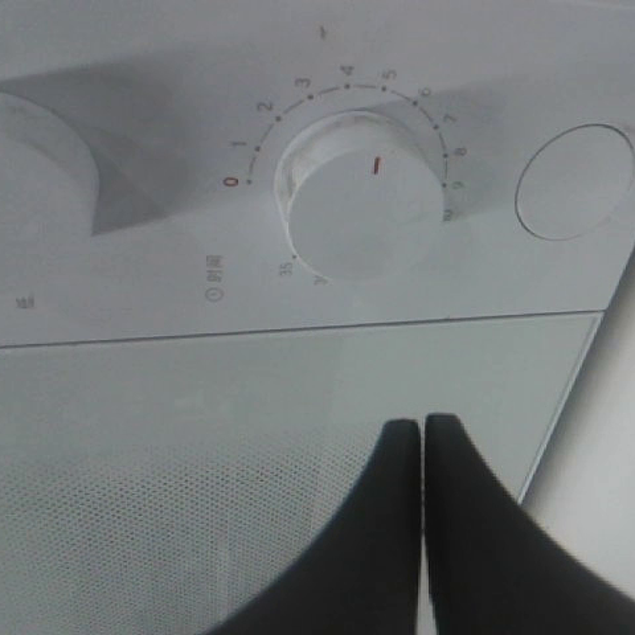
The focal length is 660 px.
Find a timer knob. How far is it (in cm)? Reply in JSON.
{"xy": [361, 192], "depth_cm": 14.0}
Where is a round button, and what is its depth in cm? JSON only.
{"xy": [576, 180], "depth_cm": 17.5}
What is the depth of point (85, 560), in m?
0.206
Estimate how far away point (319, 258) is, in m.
0.147
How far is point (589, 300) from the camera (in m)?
0.205
